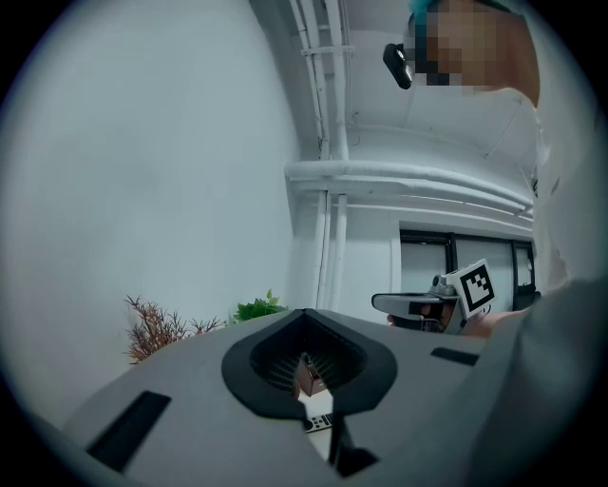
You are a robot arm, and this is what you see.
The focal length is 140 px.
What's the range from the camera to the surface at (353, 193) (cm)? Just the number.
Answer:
131.1
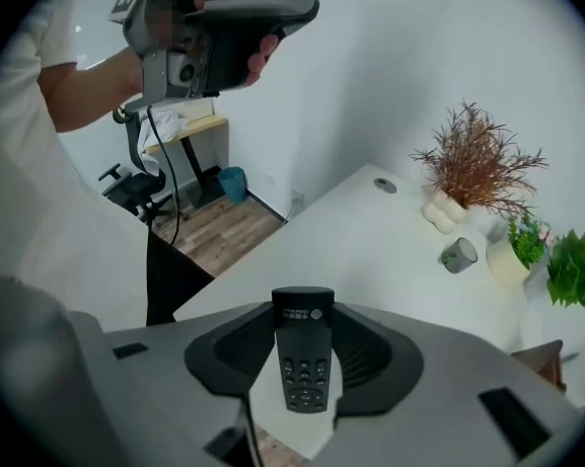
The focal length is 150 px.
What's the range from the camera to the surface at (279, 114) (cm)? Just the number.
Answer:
63.6
